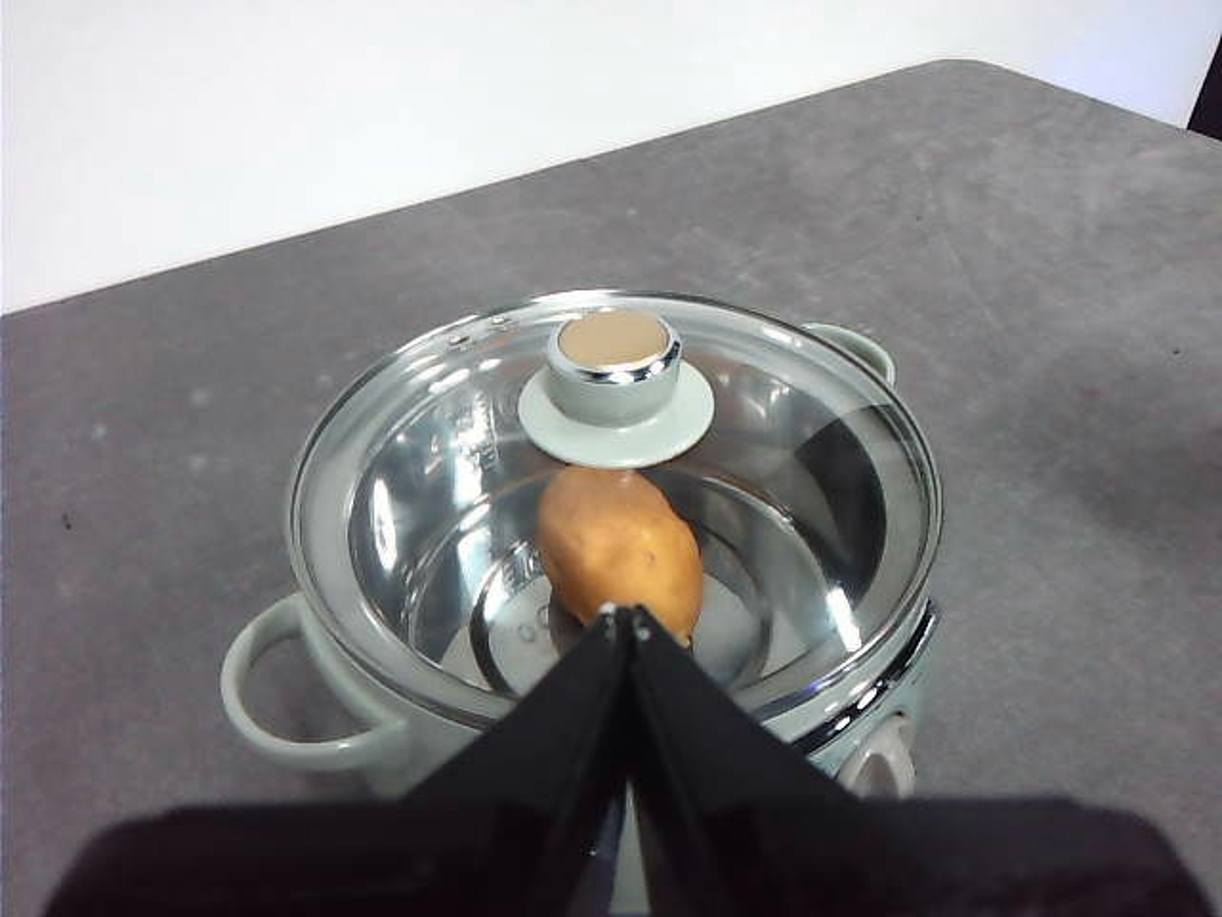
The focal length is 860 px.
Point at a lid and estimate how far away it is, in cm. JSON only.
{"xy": [808, 495], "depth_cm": 39.6}
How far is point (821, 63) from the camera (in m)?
0.992
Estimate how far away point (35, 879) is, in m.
0.354
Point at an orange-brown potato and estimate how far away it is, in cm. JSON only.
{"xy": [617, 545], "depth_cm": 34.1}
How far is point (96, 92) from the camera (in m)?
0.631
